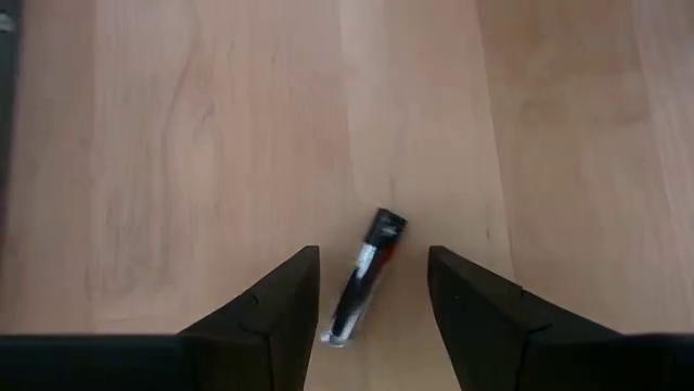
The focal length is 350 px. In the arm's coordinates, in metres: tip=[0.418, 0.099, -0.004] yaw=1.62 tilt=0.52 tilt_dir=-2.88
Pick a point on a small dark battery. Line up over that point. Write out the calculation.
Small dark battery: pixel (386, 228)
Where the gripper would land: (382, 260)
Error right in the image ≈ 0.001 m
Error up in the image ≈ 0.010 m
Image right, in the arm's axes = (cos(yaw), sin(yaw)) = (cos(1.62), sin(1.62)) = (-0.049, 0.999)
Image up, in the arm's axes = (-sin(yaw), cos(yaw)) = (-0.999, -0.049)
Move = error right × image right + error up × image up = 0.001 × (-0.049, 0.999) + 0.010 × (-0.999, -0.049) = (-0.010, 0.001) m
Goal = tip + move = (0.418, 0.099) + (-0.010, 0.001) = (0.408, 0.100) m
Distance to move = √((-0.010)² + 0.001²) = 0.010 m
Lined up before the move (within 0.02 m)? 0.010 < 0.02, so yes
